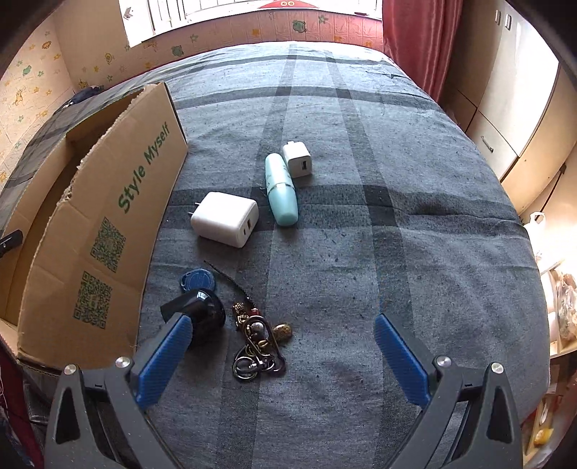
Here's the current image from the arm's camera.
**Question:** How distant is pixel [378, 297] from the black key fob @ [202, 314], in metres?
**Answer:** 0.129 metres.

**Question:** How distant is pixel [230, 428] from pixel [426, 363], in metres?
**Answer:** 0.135 metres.

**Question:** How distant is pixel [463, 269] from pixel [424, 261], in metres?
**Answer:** 0.047 metres.

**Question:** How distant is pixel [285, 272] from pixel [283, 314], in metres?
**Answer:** 0.033 metres.

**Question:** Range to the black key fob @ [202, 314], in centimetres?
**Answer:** 13.6 centimetres.

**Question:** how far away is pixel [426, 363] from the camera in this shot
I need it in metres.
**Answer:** 0.065 metres.

